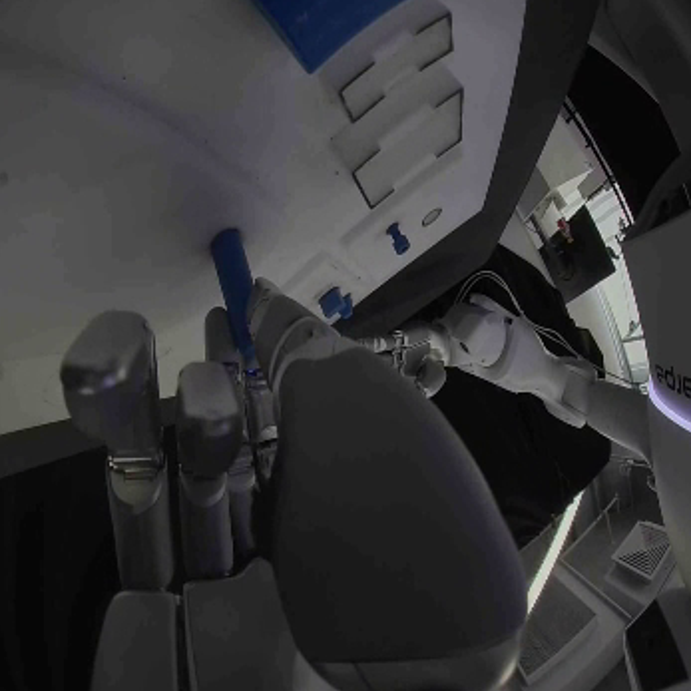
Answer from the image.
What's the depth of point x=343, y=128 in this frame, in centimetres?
12 cm
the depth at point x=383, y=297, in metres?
0.43 m
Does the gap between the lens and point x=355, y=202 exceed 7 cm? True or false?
true
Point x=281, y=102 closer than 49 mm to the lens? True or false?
false
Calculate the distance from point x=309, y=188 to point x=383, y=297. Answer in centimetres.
29 cm
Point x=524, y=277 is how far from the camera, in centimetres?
129 cm
